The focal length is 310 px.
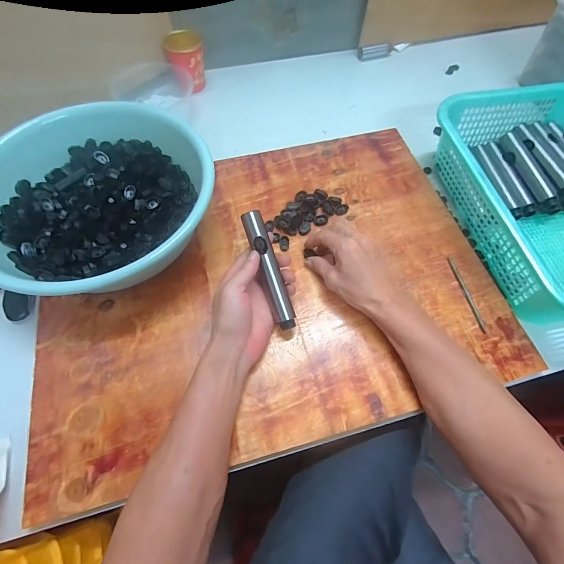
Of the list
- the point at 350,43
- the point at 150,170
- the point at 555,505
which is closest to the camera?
the point at 555,505

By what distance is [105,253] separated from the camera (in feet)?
1.310

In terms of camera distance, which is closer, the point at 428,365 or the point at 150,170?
the point at 428,365

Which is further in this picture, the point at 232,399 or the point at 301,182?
the point at 301,182

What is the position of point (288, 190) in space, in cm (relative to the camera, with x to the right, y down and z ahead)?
(1.0, -15.0, 51.3)

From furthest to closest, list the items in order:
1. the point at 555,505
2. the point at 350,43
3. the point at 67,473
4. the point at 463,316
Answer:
the point at 350,43, the point at 463,316, the point at 67,473, the point at 555,505

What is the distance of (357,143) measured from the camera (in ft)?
1.841

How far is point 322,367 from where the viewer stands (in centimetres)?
38.8

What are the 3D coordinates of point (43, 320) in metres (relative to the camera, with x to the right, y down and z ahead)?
(-0.312, 0.050, 0.411)

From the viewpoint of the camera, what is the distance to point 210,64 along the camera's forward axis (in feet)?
2.091

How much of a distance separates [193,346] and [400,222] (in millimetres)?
352

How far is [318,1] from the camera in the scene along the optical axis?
62.7 centimetres

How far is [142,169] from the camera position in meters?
0.477

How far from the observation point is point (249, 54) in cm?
66.0

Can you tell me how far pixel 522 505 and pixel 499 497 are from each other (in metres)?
0.020

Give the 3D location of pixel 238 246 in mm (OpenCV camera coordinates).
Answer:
(-64, -53, 464)

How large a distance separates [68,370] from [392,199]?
20.21 inches

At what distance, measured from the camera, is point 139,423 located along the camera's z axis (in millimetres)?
355

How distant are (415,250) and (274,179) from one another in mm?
250

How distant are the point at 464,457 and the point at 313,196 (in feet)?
1.243

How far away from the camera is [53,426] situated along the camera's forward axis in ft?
1.150

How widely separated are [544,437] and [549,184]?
0.392 meters

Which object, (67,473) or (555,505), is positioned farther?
(67,473)
